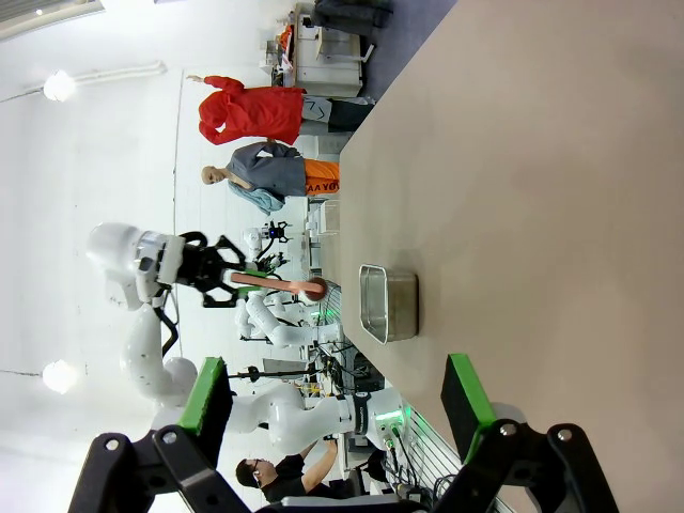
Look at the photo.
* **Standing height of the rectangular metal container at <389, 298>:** 5.7 centimeters.
